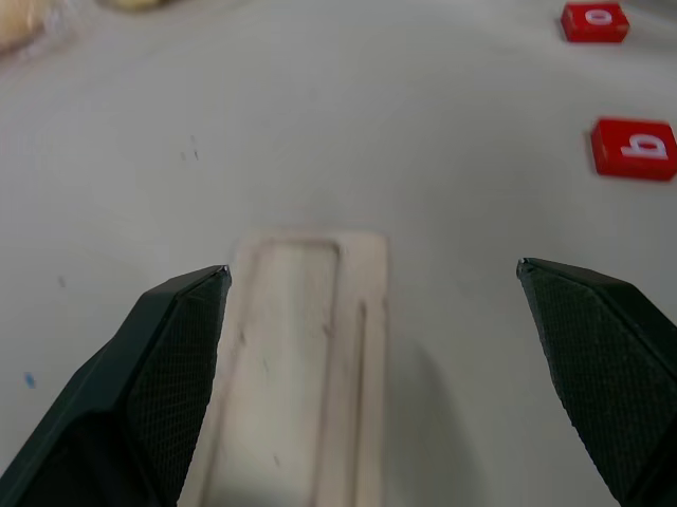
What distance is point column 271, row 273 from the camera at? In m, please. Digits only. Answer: 0.169
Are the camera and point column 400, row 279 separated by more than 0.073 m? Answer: yes
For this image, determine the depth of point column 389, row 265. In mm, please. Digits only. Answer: 166
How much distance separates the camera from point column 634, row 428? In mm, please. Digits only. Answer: 63
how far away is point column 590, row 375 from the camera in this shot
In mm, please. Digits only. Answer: 74
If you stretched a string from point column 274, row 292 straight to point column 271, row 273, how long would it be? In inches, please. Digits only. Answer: 0.4
